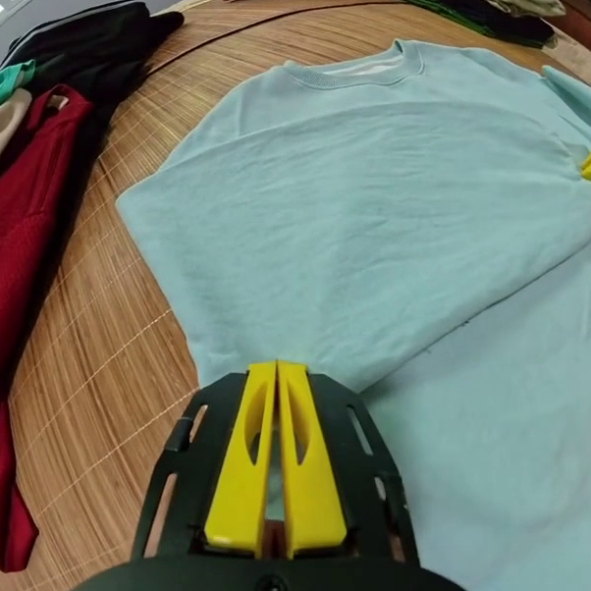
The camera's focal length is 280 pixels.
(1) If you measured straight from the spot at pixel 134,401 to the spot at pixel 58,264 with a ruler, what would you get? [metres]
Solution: They're about 0.256 metres apart.
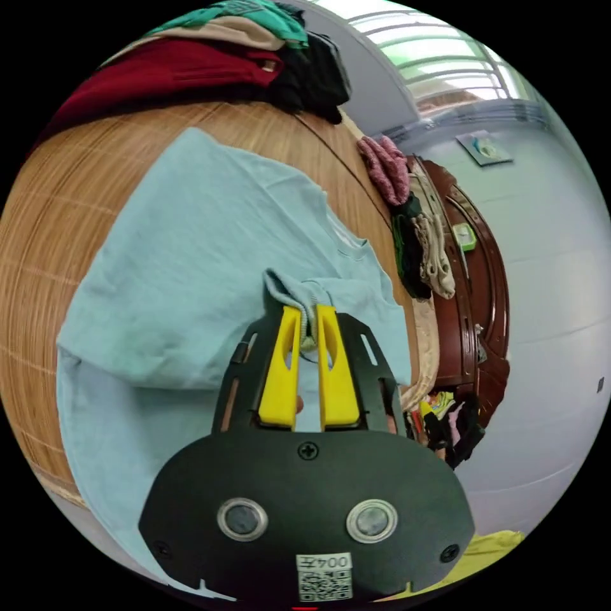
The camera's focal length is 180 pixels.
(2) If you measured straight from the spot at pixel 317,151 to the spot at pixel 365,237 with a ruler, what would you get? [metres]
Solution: They're about 0.322 metres apart.
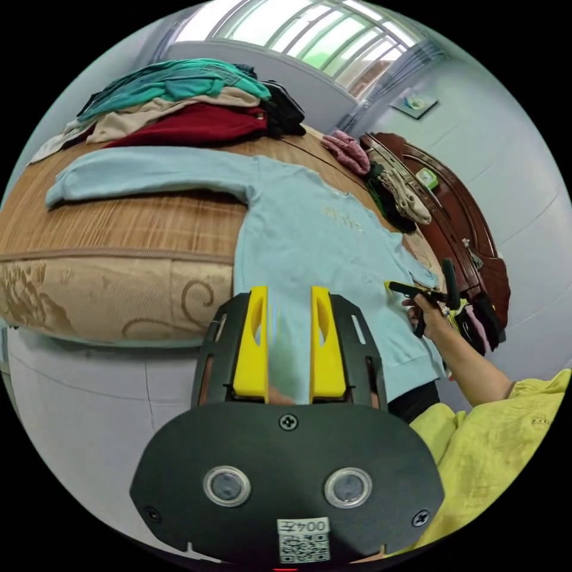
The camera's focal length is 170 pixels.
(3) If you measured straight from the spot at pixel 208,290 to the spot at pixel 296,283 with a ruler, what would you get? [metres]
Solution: They're about 0.171 metres apart.
